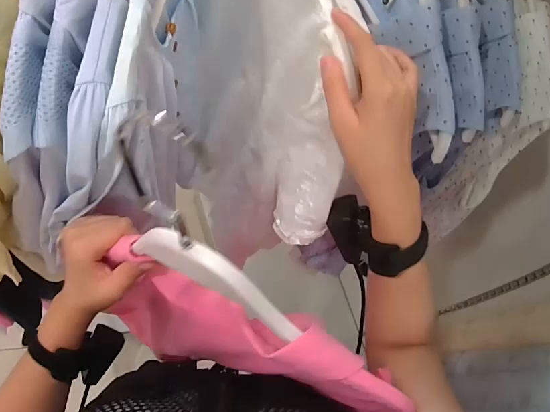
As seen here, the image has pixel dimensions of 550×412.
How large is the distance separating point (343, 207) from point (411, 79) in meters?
0.125

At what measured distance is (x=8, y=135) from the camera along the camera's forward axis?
266mm

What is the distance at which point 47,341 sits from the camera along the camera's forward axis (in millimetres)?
328

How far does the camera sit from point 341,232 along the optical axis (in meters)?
0.387

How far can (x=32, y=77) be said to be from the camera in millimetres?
264

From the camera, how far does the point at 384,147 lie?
11.79 inches

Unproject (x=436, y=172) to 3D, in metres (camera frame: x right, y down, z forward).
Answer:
(0.234, -0.039, 0.561)

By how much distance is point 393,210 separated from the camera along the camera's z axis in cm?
32.0

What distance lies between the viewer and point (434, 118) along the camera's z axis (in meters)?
0.361

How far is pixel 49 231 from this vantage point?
1.207 ft

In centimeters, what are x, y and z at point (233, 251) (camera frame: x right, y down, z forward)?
(-6.5, 7.5, 67.1)

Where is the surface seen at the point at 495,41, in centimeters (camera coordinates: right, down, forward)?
(26.7, -17.2, 40.4)

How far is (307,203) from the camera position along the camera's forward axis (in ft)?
1.219
